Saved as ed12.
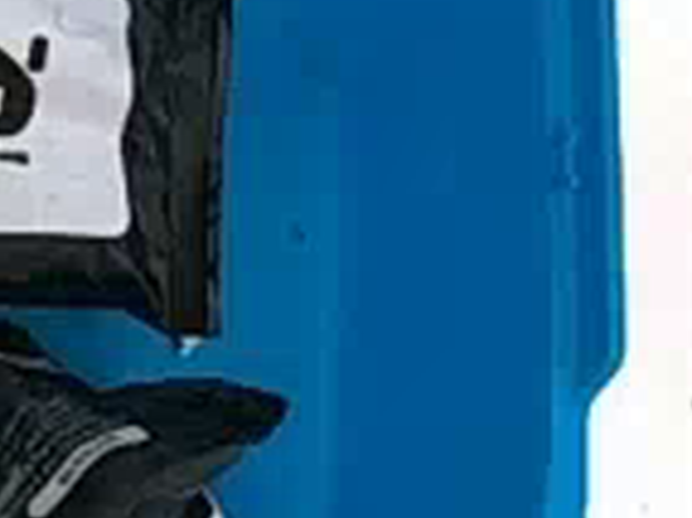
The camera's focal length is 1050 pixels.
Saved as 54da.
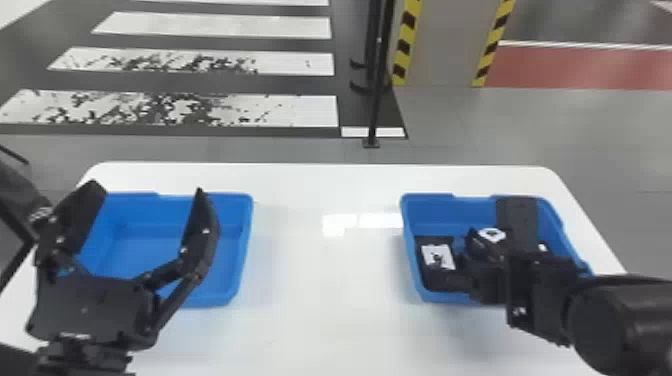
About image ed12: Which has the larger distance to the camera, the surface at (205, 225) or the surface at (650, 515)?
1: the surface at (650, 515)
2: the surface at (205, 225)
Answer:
1
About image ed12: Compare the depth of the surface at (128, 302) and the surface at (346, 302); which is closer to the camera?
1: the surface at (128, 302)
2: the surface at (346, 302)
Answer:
1
